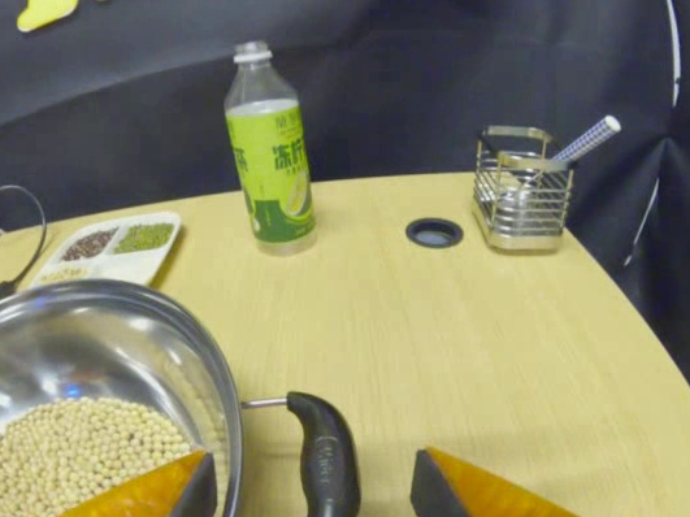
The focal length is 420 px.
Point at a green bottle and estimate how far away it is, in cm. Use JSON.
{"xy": [263, 103], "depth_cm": 29.6}
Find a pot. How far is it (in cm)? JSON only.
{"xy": [90, 337], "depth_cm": 25.6}
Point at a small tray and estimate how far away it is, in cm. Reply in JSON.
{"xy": [107, 265], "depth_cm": 38.5}
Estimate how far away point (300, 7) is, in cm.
45.6
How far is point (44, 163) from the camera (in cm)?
58.1
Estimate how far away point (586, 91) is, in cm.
48.9
